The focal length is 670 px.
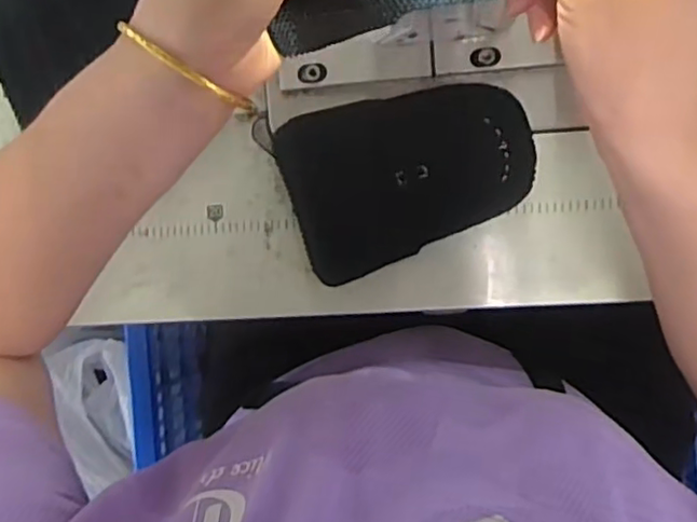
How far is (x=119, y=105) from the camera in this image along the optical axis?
26.4 centimetres

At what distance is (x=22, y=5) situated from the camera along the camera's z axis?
1.413 feet

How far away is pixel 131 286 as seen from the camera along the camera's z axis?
0.47m

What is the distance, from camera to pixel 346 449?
0.981 ft

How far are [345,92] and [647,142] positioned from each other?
23.4 centimetres

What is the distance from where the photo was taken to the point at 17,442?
1.075 feet

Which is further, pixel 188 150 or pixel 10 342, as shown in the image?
pixel 10 342

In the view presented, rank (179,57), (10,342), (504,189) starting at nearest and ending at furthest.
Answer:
(179,57) → (10,342) → (504,189)

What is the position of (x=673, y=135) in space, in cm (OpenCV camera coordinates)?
(12.5, -4.8, 25.9)

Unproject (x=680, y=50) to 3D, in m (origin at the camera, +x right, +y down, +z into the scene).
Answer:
(0.121, -0.077, 0.246)

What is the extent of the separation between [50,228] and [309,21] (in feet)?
0.48

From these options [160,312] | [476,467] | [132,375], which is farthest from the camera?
[132,375]

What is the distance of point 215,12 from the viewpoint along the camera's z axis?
24.2cm

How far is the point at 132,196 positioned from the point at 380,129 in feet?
0.58

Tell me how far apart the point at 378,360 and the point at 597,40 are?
1.036ft

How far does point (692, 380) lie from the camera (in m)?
0.37

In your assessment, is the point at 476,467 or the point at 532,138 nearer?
the point at 476,467

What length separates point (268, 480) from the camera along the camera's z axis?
27.8 centimetres

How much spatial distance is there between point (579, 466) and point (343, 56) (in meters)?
0.29

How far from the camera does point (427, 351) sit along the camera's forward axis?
1.739ft

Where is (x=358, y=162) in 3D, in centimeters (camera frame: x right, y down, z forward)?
(0.7, -6.3, 42.8)

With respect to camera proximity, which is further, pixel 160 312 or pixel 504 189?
pixel 160 312

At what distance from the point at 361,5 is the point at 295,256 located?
0.22 meters
